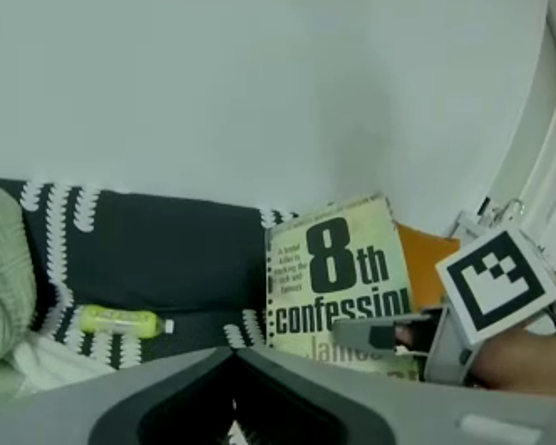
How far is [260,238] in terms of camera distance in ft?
2.334

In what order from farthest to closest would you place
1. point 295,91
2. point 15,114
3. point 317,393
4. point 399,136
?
point 399,136 → point 295,91 → point 15,114 → point 317,393

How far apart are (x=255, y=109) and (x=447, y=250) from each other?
62.3 cm

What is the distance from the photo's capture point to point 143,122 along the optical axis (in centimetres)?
49.1

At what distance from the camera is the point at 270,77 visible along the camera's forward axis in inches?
22.37

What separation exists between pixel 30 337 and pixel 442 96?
1427 mm

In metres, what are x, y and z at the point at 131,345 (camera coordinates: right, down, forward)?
(-0.327, 0.287, 0.482)

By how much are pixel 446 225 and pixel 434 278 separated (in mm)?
824

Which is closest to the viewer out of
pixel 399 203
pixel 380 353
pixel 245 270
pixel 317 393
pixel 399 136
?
pixel 317 393

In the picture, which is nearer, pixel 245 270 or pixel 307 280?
pixel 307 280

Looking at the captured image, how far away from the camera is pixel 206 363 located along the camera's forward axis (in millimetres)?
86

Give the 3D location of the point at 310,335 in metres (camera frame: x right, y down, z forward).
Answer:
(0.039, 0.126, 0.272)

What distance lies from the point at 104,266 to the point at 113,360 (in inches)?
8.65

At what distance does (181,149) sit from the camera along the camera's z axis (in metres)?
0.559

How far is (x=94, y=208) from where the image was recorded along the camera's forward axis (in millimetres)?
478

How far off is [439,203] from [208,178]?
1063 mm

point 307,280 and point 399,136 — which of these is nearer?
point 307,280

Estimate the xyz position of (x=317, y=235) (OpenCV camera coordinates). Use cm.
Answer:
(4.9, 1.6, 31.9)

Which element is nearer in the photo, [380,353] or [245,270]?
[380,353]

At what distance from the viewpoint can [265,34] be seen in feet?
1.684

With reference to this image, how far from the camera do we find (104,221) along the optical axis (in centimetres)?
49.3

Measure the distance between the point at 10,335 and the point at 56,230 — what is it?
0.819 feet

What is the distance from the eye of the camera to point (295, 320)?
29.2 centimetres
